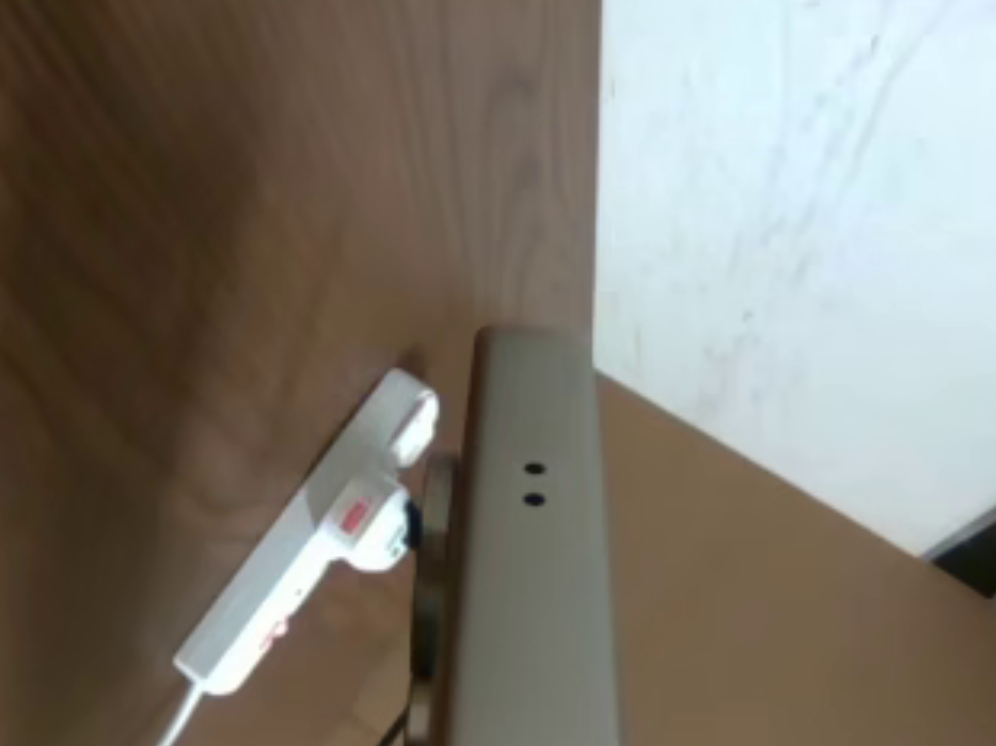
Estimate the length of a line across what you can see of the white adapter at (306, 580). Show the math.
Real size ≈ 20.4 cm
Edge pixels: (223, 692), (437, 405)
Size in pixels = √((437 − 223)² + (692 − 405)²) = 358 px
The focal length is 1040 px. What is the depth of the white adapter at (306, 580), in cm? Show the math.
Distance = focal length × real size / size in pixels = 1040 × 20.4 / 358 = 59.3 cm
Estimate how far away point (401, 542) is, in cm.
59.9
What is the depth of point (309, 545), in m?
0.57
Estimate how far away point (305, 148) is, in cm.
39.8
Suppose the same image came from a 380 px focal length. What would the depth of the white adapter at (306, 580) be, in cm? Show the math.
Distance = focal length × real size / size in pixels = 380 × 20.4 / 358 = 21.7 cm
